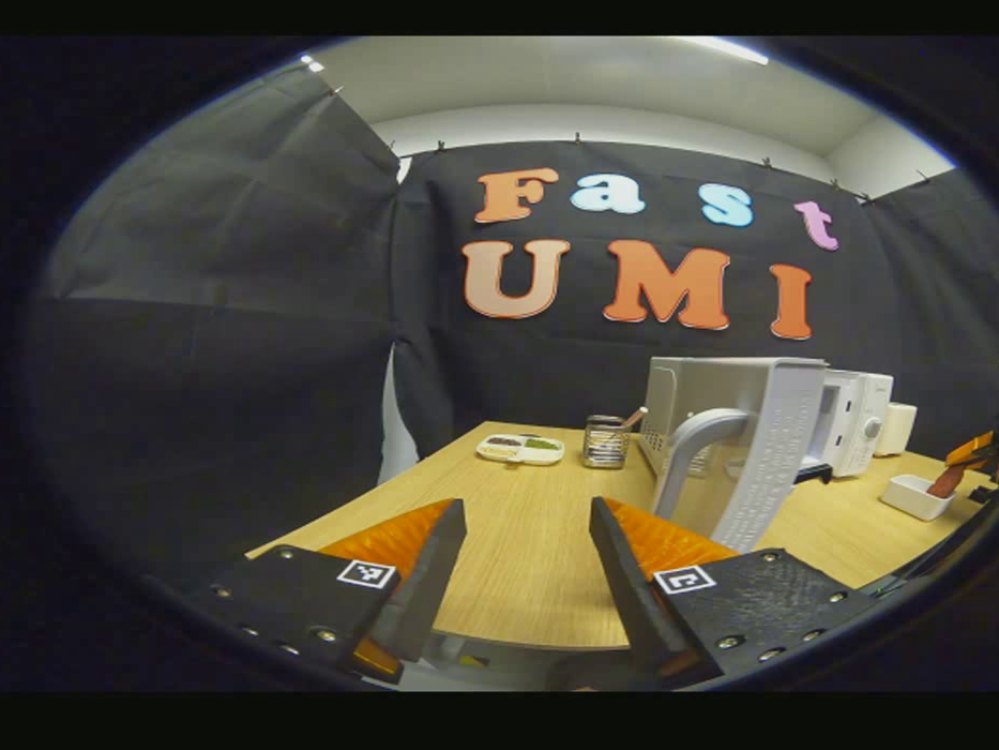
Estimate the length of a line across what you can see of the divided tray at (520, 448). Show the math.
Real size ≈ 16.6 cm
Opposite edges: (477, 445), (564, 452)
Apparent size = √((564 - 477)² + (452 - 445)²) = 87 px
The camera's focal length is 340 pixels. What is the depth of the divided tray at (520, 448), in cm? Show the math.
Distance = focal length · real size / apparent size = 340 · 16.6 / 87 = 64.9 cm
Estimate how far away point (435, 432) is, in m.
1.094
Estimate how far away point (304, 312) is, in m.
0.698
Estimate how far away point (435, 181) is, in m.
1.043
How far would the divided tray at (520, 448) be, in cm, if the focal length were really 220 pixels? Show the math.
Distance = focal length · real size / apparent size = 220 · 16.6 / 87 = 42.0 cm
